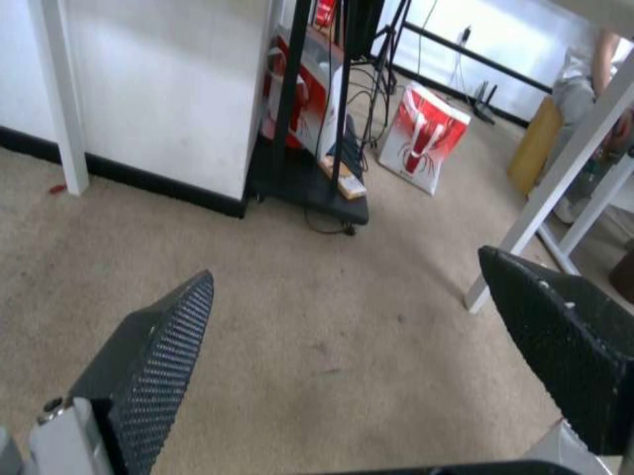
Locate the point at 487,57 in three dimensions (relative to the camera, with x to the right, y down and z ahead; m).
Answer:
(1.472, -1.214, 2.763)

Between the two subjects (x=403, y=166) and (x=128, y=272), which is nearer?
(x=128, y=272)

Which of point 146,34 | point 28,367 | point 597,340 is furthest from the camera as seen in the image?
point 146,34

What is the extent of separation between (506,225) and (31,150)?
73.78 inches

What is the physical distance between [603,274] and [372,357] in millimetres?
1492

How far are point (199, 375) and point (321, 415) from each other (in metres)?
0.266

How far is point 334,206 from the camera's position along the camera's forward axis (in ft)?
3.507

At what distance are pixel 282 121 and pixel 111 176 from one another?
1.669 feet

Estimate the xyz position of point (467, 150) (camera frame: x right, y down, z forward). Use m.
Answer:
(0.981, -0.454, 2.095)

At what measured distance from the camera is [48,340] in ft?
2.002

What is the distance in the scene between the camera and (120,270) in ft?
2.473

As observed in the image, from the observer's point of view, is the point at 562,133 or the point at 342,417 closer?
the point at 342,417

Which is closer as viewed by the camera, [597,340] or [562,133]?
[597,340]

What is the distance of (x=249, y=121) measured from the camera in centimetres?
85.4

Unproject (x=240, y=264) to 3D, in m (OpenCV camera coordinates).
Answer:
(-0.213, 0.044, 0.883)

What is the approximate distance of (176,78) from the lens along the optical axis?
0.795 meters

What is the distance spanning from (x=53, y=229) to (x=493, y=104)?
3.275 m

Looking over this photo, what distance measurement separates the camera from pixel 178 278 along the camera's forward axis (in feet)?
2.578

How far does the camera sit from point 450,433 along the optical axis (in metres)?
0.765

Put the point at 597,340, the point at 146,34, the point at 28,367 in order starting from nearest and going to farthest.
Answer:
1. the point at 597,340
2. the point at 28,367
3. the point at 146,34

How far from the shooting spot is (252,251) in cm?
92.8

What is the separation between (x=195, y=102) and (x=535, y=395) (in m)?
1.133

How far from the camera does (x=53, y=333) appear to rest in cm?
62.2
